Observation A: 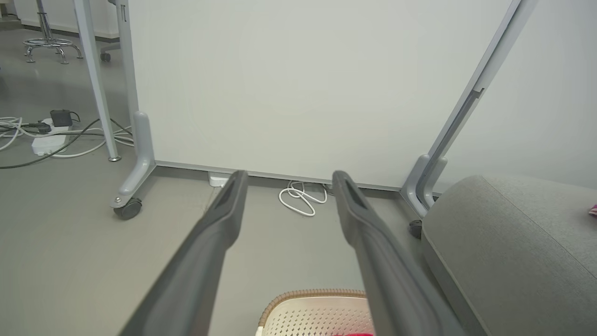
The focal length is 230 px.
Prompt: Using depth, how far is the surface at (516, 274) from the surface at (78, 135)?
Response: 1361 mm

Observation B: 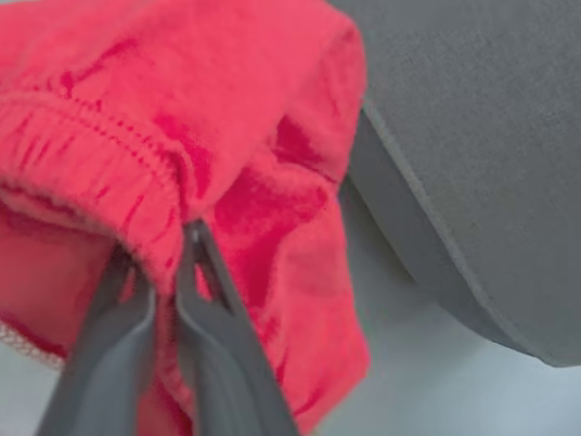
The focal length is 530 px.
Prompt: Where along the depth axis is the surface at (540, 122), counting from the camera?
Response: 319 mm

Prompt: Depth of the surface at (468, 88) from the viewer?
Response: 338 mm

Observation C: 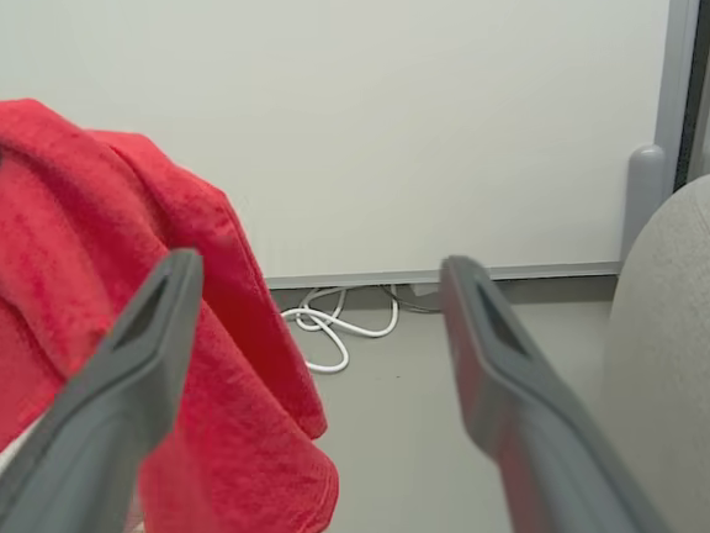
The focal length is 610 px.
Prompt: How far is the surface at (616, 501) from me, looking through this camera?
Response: 65 mm

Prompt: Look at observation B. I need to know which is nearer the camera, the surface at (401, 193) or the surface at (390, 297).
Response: the surface at (401, 193)

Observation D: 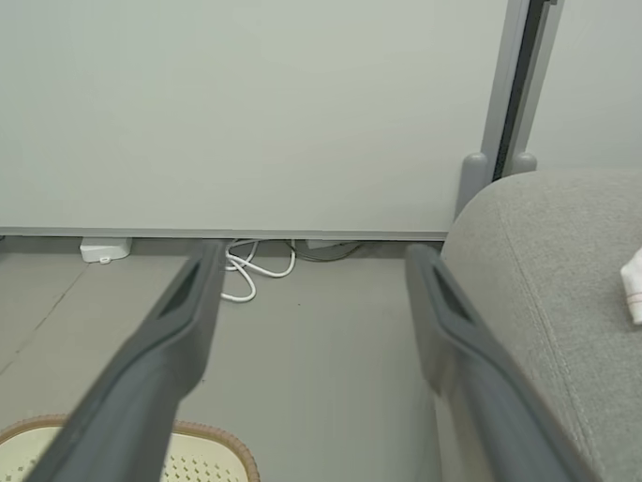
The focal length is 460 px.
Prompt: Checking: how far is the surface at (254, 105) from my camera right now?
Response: 715 mm

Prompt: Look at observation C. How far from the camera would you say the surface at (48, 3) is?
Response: 666 mm

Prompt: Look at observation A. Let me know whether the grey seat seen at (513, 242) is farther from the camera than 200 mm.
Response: yes

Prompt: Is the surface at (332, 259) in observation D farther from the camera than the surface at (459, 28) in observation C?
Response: yes

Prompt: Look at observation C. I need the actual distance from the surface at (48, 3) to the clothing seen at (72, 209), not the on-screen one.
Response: 624 mm

